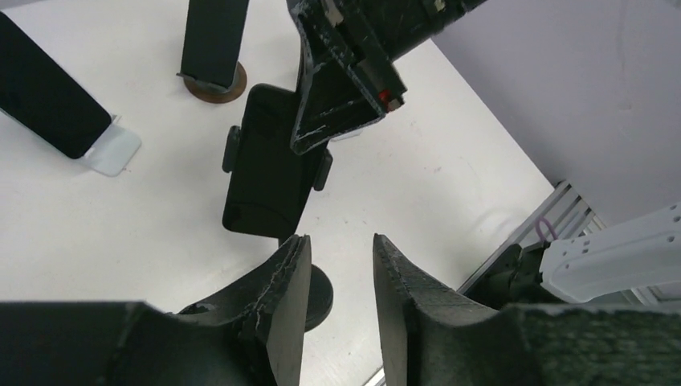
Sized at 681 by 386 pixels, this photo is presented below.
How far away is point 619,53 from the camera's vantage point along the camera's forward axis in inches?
20.82

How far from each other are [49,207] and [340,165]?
0.379 meters

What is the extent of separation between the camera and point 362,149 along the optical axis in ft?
1.874

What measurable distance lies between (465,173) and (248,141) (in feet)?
1.455

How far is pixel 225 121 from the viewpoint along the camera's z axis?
517 mm

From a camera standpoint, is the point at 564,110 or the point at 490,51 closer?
the point at 564,110

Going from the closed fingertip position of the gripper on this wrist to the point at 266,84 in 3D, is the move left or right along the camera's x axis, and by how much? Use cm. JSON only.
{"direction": "left", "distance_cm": 5.7}

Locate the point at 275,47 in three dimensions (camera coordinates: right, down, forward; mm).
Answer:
(-117, -254, 591)

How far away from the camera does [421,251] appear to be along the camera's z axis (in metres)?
0.540

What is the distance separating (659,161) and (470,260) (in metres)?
0.348

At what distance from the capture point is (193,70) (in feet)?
1.531

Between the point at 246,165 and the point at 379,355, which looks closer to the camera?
the point at 246,165

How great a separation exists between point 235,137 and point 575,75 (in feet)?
1.941

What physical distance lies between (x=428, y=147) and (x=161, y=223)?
43.4 centimetres

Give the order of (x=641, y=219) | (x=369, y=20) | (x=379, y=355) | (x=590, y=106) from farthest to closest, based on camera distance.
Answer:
(x=590, y=106) → (x=379, y=355) → (x=641, y=219) → (x=369, y=20)

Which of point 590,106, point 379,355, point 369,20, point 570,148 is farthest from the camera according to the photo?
point 570,148

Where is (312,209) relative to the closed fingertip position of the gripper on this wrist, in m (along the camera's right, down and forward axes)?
(-0.045, 0.000, 0.361)

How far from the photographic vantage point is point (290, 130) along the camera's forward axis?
0.279 meters

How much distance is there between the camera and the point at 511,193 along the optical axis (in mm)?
633

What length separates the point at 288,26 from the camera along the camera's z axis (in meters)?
0.614

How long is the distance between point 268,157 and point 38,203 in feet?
1.074

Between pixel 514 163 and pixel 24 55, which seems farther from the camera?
pixel 514 163

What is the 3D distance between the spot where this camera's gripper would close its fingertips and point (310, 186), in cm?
17.0

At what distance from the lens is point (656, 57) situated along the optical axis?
50.0cm

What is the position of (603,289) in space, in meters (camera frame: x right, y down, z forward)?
(0.271, 0.096, 0.360)

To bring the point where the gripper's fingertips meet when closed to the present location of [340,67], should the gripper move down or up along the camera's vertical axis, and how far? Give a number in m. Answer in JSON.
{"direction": "up", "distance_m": 0.104}

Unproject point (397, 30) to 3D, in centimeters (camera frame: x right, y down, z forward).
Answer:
(3.3, -10.2, 21.3)
